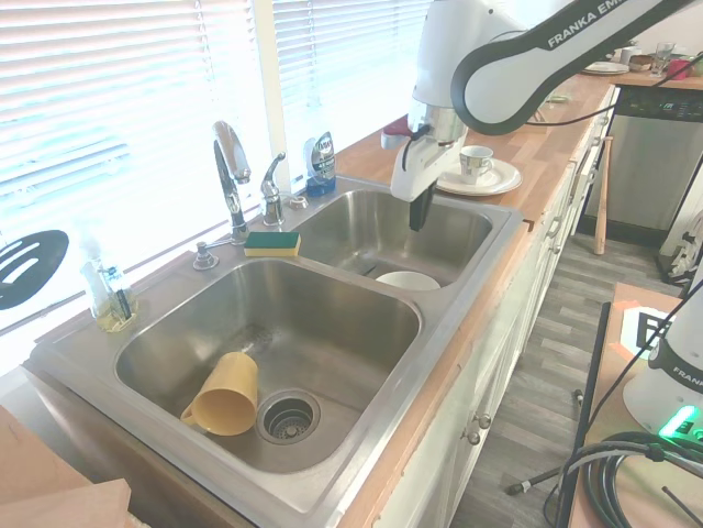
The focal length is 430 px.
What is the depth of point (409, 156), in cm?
59.8
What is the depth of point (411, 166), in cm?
60.4
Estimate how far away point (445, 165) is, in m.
0.709
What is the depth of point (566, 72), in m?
0.452
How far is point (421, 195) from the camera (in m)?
0.693
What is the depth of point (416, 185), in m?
0.626
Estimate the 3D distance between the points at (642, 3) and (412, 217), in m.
0.404
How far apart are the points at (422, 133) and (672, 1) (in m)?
0.293
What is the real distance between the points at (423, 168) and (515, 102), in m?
0.177
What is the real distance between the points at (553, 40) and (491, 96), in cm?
7.6
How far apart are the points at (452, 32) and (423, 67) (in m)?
0.056
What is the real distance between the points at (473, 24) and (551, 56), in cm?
13.5
